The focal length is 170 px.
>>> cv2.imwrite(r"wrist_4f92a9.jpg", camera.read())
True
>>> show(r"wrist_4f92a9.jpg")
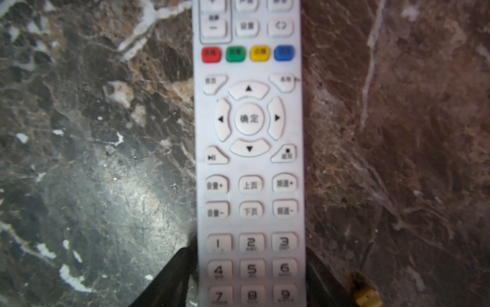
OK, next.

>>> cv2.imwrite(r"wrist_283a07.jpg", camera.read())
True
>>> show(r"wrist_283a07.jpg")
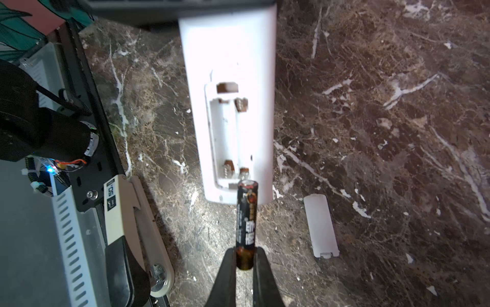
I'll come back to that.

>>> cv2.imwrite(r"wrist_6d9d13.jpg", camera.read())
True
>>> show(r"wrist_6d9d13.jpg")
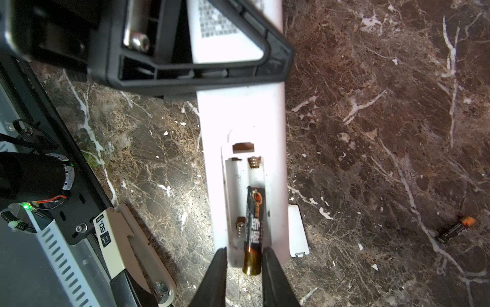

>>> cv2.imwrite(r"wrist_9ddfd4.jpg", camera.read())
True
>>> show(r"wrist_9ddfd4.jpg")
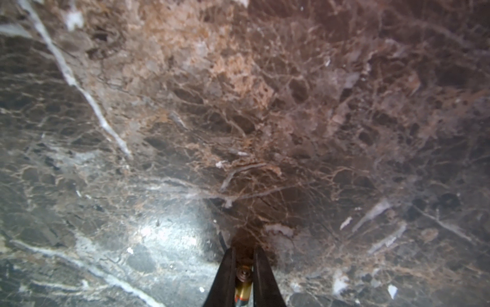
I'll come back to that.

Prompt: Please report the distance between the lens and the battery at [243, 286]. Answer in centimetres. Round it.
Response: 9 cm.

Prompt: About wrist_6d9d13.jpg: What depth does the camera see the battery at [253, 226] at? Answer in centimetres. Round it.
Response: It's about 9 cm away.

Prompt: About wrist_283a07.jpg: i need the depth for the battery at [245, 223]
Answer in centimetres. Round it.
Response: Roughly 8 cm from the viewpoint.

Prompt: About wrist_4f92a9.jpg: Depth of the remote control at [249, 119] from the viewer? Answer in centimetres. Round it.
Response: Somewhere near 8 cm.

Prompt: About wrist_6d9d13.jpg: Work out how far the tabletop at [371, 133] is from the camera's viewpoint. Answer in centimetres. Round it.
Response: Depth: 24 cm.

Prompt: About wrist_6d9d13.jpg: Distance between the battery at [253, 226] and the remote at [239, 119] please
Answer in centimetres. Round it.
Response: Approximately 5 cm.

